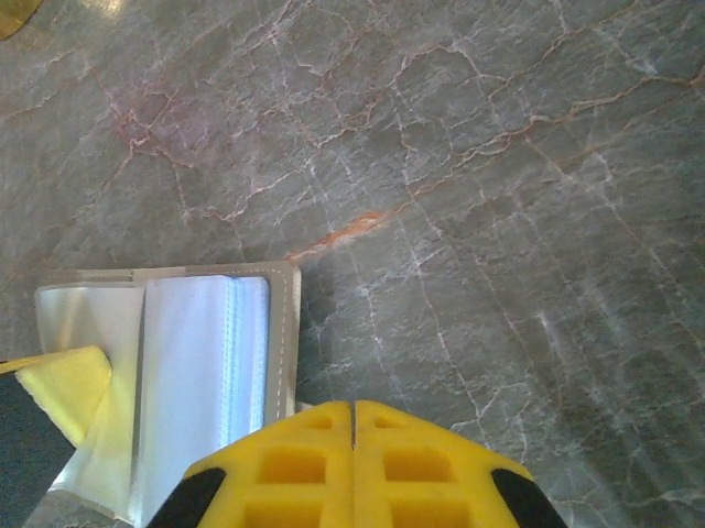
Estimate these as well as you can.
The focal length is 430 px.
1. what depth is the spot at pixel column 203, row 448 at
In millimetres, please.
140 millimeters
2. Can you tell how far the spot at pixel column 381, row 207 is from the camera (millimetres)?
131 millimeters
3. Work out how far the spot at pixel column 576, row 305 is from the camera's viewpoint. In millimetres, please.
102 millimeters
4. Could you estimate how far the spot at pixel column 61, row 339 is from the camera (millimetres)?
203 millimeters
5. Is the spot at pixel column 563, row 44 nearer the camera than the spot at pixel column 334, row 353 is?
Yes
